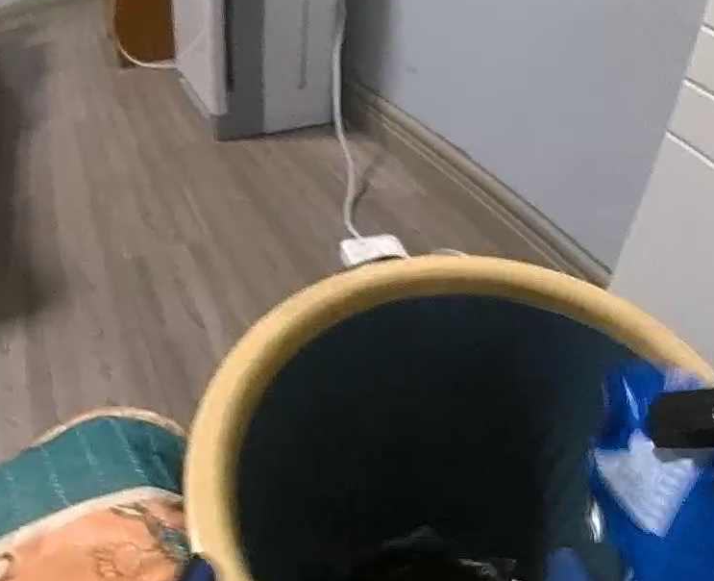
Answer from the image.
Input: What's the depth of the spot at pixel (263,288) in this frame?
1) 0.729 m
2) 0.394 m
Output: 1)
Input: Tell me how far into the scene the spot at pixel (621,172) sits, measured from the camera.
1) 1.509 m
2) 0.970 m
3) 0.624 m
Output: 3)
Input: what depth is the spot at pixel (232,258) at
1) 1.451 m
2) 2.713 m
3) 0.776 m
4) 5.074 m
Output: 3)
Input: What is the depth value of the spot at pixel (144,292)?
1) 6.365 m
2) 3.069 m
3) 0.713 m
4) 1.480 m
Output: 3)
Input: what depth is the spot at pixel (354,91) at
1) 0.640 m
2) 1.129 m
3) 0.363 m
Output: 2)
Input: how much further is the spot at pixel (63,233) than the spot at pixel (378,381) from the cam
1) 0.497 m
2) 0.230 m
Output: 1)
